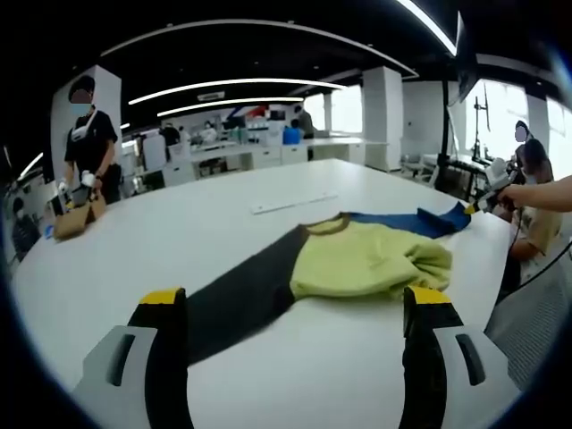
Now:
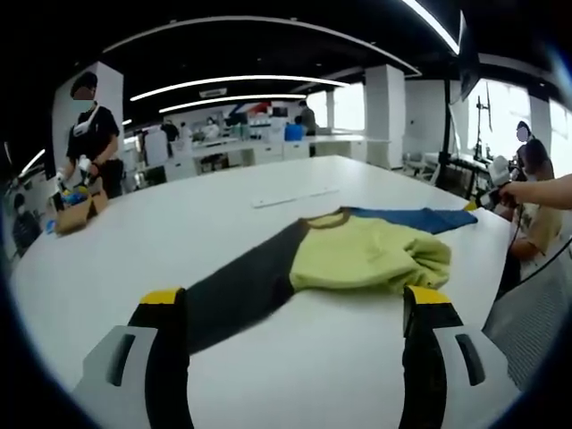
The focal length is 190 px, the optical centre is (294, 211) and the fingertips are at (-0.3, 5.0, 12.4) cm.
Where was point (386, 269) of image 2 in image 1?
[387, 276]
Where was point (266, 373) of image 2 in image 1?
[269, 381]
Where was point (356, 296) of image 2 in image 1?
[357, 303]
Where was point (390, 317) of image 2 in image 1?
[390, 324]
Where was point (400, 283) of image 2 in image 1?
[401, 290]
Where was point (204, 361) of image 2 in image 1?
[205, 369]
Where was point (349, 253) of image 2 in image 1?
[349, 260]
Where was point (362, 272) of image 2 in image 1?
[363, 279]
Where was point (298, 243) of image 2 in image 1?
[298, 250]
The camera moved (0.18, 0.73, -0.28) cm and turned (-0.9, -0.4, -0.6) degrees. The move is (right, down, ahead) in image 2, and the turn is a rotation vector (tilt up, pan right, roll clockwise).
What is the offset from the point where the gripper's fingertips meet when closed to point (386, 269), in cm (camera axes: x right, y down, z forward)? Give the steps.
Same point in image 1: (387, 276)
Lens distortion: too large to triangulate
Depth ≈ 22.9 cm
Right of the camera ≈ 12.6 cm
Down from the camera ≈ 7.9 cm
Offset = (right, down, depth) - fingertips = (12.6, 7.9, 22.9) - (-0.3, 5.0, 12.4) = (12.9, 2.9, 10.5) cm
Between the fingers? no
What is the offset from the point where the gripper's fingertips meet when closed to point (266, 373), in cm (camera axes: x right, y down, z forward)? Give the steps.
Same point in image 1: (269, 381)
Lens distortion: too large to triangulate
Depth ≈ 14.7 cm
Right of the camera ≈ -2.9 cm
Down from the camera ≈ 17.3 cm
Offset = (right, down, depth) - fingertips = (-2.9, 17.3, 14.7) - (-0.3, 5.0, 12.4) = (-2.6, 12.3, 2.3) cm
Between the fingers? no
